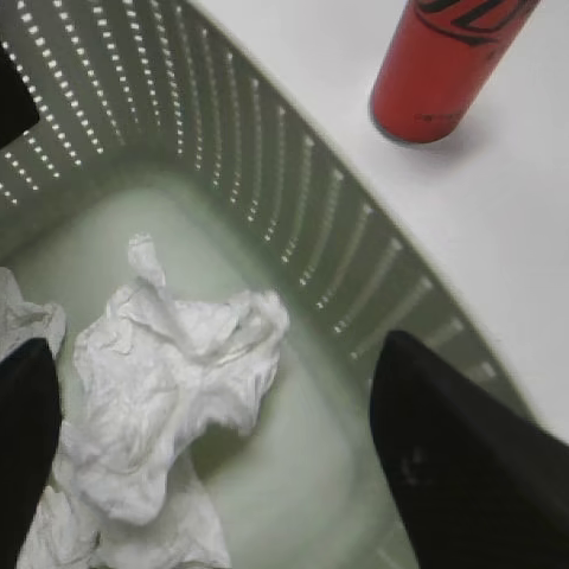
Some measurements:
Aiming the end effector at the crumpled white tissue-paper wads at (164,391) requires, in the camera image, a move down.
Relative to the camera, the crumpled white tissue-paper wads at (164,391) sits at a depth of 0.25 m.
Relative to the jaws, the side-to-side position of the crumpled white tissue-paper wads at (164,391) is 0.02 m left.
